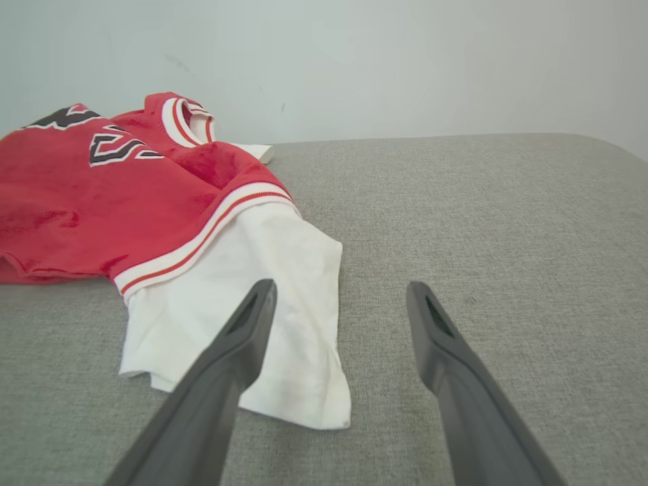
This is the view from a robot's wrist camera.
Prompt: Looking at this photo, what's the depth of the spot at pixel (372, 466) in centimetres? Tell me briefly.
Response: Close to 12.9 centimetres.

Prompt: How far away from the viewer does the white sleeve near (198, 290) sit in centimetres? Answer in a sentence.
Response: That's 18.2 centimetres.

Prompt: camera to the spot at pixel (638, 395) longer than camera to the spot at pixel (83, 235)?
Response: no

